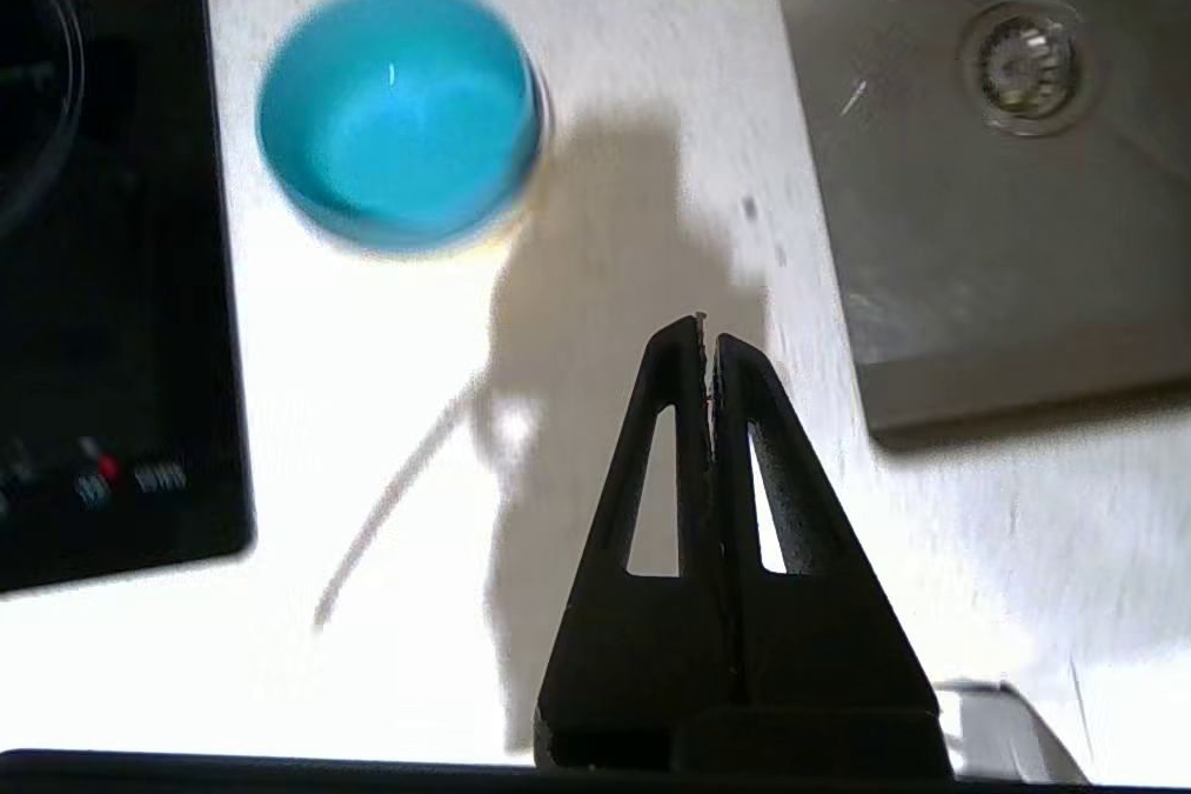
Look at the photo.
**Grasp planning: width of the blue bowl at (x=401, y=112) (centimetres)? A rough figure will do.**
I'd put it at 12 centimetres.

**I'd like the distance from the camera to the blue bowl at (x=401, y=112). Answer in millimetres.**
I'd estimate 348 millimetres.

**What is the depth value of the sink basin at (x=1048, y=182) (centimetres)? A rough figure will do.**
About 37 centimetres.

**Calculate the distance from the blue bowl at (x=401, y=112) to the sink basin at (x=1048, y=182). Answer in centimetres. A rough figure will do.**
Approximately 31 centimetres.

